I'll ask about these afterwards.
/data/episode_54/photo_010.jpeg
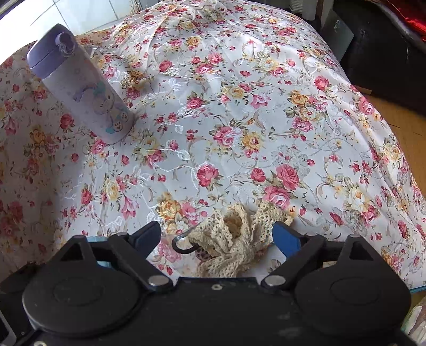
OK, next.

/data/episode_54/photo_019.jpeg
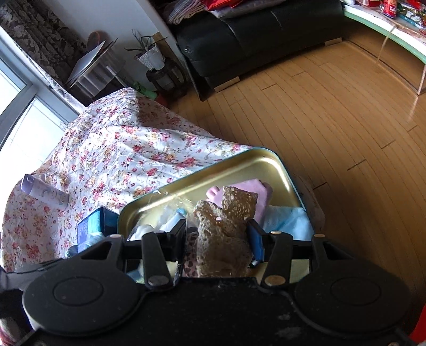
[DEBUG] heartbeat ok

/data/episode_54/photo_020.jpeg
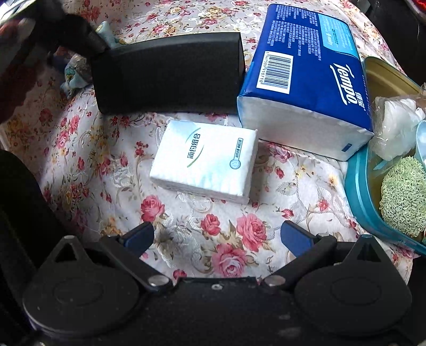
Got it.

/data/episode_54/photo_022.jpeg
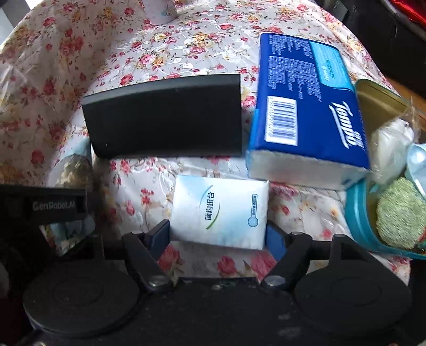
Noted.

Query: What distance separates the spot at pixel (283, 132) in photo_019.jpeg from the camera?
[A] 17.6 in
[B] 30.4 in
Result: B
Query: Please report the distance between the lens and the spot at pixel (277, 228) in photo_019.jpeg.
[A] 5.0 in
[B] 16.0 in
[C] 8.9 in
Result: C
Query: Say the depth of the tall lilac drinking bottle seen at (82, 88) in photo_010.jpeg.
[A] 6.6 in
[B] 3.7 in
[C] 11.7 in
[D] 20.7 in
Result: A
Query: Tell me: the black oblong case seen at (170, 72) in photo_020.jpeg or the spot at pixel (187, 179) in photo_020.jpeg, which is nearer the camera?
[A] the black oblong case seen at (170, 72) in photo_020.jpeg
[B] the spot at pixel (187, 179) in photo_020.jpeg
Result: B
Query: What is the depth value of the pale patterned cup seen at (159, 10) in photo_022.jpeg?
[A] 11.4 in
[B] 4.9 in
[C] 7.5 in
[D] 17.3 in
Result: A
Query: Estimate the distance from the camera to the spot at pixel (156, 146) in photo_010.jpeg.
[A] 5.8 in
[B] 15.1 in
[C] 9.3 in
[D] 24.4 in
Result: C
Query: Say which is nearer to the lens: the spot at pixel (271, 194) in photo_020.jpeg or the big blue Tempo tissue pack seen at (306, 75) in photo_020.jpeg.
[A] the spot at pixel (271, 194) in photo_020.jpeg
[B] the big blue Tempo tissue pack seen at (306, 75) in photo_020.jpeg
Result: B
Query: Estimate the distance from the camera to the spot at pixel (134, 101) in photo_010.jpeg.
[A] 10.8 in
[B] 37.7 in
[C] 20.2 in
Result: A
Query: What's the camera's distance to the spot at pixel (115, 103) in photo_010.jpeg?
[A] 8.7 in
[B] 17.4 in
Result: A
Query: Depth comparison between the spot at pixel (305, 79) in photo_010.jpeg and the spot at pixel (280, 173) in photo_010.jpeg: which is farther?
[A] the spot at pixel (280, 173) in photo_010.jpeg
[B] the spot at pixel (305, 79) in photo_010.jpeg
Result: B
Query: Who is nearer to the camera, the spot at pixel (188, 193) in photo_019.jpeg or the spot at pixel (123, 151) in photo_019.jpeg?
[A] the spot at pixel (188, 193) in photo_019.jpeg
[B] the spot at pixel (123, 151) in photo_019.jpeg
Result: A
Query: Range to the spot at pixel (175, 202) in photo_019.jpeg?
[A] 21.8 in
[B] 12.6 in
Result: B
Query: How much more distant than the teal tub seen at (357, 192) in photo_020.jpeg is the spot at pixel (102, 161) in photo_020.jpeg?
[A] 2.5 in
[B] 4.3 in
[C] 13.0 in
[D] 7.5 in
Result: A
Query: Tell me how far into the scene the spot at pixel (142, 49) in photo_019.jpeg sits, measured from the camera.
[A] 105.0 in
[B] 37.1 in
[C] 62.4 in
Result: B
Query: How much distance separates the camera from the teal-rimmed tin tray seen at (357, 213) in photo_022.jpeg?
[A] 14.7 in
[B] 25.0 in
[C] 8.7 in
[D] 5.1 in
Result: D
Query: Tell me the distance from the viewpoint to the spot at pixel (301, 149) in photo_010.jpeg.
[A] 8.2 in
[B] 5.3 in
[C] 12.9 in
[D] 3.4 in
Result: A
